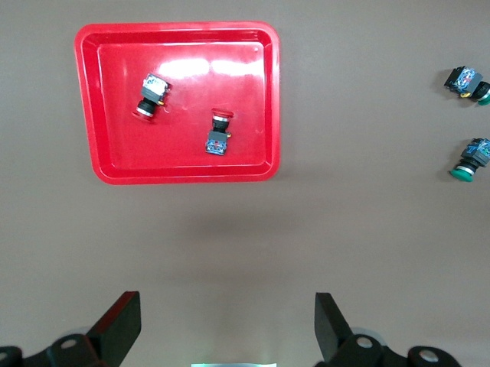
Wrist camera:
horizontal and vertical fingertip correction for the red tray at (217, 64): left: 2 inches / up: 10 inches
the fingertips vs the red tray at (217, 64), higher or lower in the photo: lower
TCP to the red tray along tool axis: 15 inches
